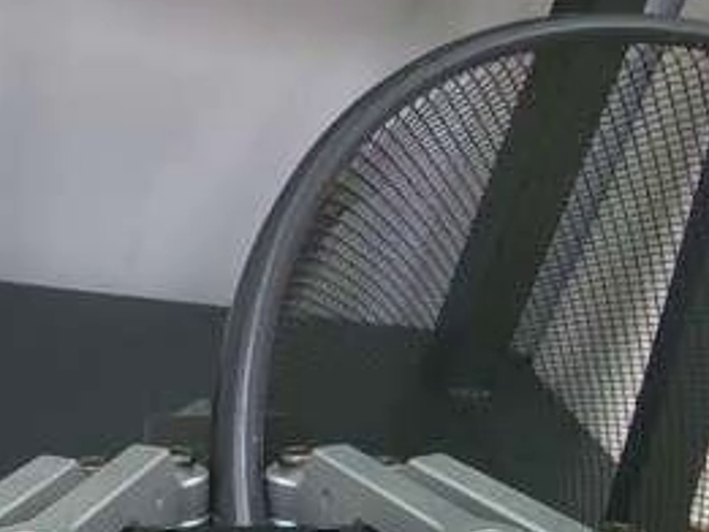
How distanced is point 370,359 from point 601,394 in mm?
165

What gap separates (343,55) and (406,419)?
0.262 meters

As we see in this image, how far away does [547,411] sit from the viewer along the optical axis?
0.819 m

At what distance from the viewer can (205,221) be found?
0.811 metres

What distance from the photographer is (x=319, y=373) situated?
2.499ft

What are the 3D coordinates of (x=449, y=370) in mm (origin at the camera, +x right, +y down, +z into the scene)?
(65, 74, 806)

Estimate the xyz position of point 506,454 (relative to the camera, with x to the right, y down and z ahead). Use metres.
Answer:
(0.096, 0.121, 0.739)

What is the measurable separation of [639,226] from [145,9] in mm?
378

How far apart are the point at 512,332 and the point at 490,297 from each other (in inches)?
1.12

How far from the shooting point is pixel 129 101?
0.747 m

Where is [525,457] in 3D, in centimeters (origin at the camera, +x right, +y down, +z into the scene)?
(10.9, 12.5, 75.1)

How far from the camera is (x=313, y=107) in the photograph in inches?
31.29

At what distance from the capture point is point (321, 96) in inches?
31.22

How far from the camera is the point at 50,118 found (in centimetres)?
73.3

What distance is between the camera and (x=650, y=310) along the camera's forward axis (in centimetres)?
77.8

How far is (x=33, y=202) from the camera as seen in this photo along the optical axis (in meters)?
0.759
